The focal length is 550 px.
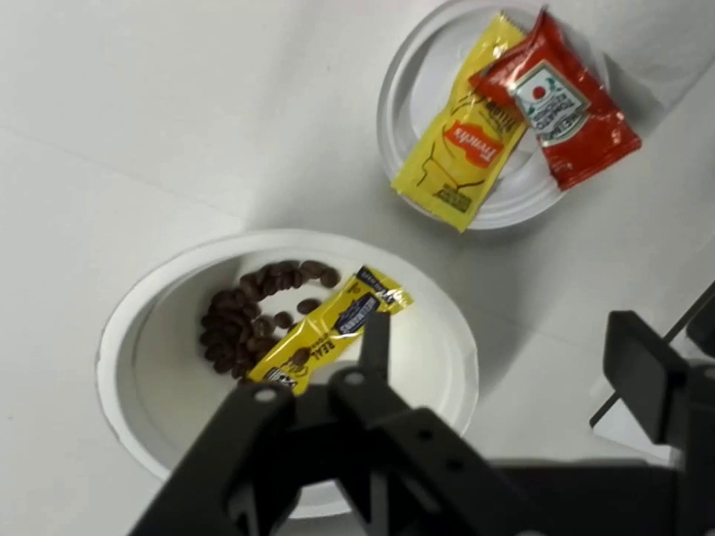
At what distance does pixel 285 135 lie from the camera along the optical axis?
228 millimetres

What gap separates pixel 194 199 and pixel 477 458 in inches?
7.38

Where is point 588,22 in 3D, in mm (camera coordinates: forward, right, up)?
(198, 86, 91)

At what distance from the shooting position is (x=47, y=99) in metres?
0.219

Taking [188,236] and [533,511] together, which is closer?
[533,511]

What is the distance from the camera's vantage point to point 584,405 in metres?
0.313

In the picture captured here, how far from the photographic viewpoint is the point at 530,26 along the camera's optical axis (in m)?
0.197

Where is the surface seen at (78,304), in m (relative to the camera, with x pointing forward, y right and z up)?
(0.266, -0.129, -0.017)

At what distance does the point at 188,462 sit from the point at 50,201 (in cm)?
18.4

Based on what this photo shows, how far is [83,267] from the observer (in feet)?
0.840

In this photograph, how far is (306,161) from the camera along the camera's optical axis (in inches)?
9.21

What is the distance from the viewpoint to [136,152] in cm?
23.0

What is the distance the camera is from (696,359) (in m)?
0.291

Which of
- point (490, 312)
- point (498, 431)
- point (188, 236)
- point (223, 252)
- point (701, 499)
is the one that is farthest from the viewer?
point (498, 431)

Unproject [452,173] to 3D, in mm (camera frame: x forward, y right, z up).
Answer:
(214, 38, 38)

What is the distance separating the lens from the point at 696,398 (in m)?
0.105

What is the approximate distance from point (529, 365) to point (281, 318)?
0.457 ft

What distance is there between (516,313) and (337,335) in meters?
0.096

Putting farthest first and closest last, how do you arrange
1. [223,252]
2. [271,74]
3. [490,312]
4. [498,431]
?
[498,431]
[490,312]
[271,74]
[223,252]

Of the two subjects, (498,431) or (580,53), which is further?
(498,431)

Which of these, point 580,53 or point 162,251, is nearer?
point 580,53

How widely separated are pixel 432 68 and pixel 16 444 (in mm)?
289

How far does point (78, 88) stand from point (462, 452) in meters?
0.203
